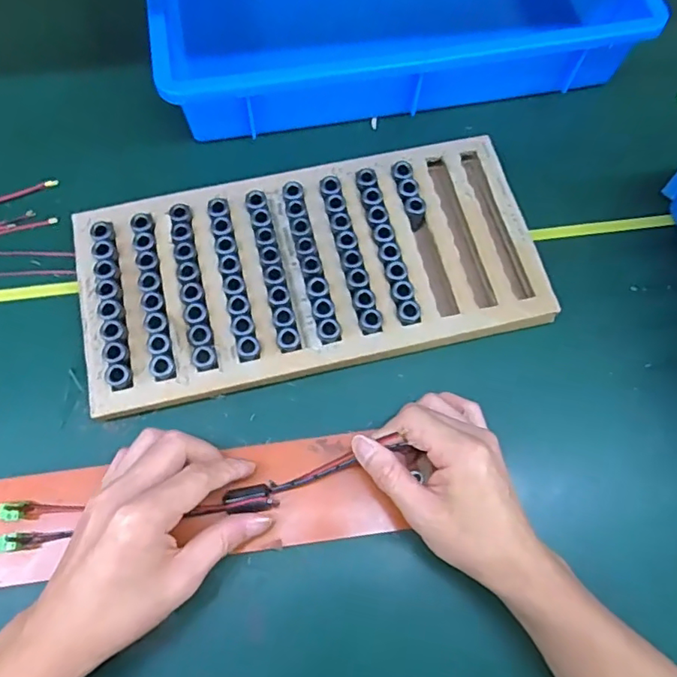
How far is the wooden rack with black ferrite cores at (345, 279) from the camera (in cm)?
45.1
